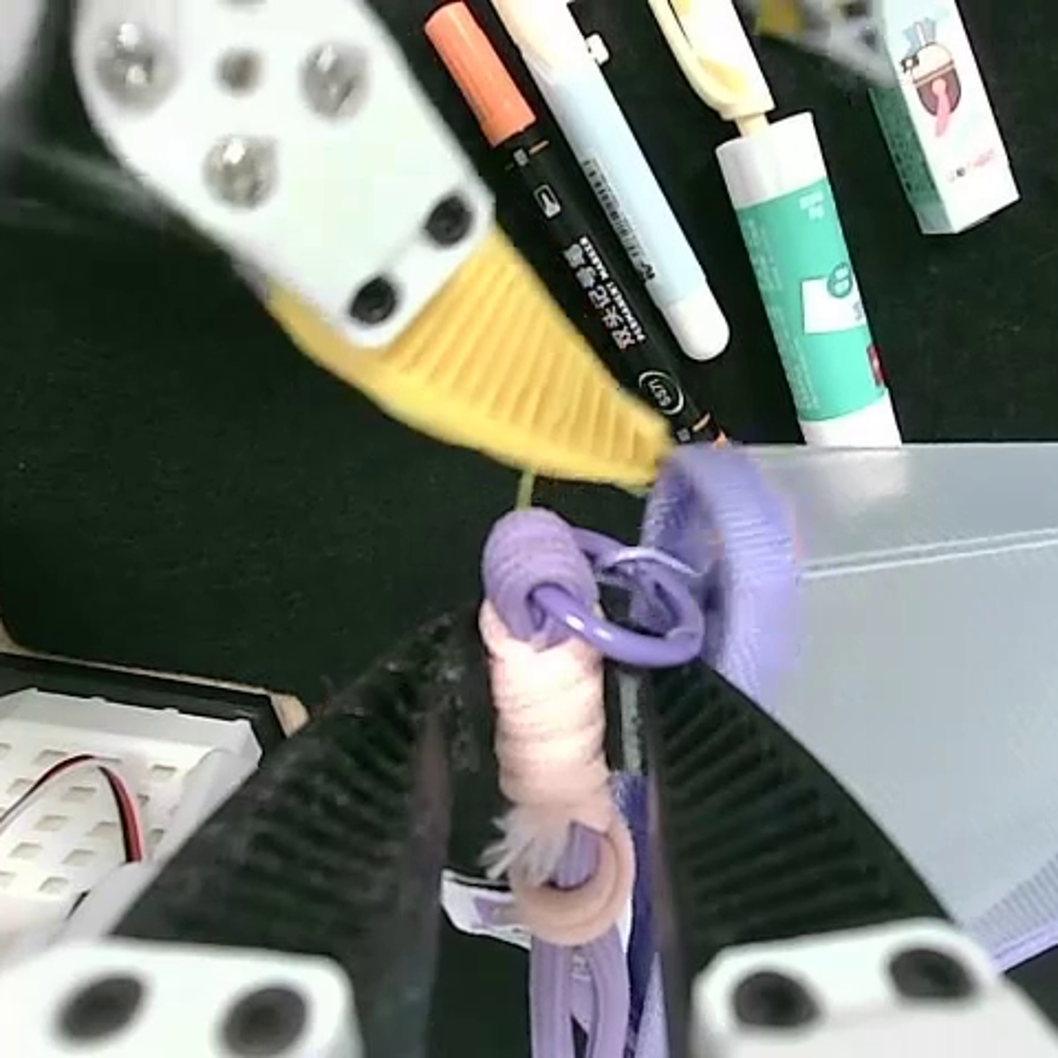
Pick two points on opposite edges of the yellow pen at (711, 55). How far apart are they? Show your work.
Actual size: about 1.4 cm
Endpoints: (682, 69), (746, 39)
Apparent size = sqrt((746 - 682)^2 + (69 - 39)^2) = 71 px
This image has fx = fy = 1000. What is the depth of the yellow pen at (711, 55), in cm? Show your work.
Depth = focal length * actual size / apparent size = 1000 * 1.4 / 71 = 19.7 cm
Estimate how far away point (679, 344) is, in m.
0.223
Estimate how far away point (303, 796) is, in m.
0.095
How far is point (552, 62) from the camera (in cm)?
19.4
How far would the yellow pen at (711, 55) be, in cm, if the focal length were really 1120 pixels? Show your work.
Depth = focal length * actual size / apparent size = 1120 * 1.4 / 71 = 22.1 cm
